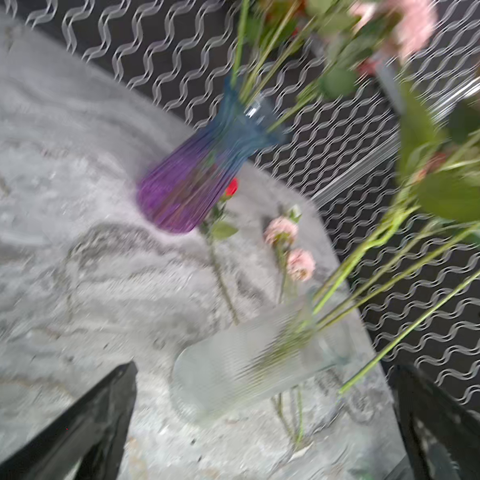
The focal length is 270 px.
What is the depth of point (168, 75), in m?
0.571
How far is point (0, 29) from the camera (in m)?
0.379
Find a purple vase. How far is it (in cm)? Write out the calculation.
Position in the image: (186, 184)
Edge pixels: (157, 226), (263, 99)
Apparent size = sqrt((263 - 157)^2 + (226 - 99)^2) = 165 px
Real size ≈ 22.4 cm
Distance = focal length * real size / apparent size = 270 * 22.4 / 165 = 36.7 cm
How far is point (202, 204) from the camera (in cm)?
39.1
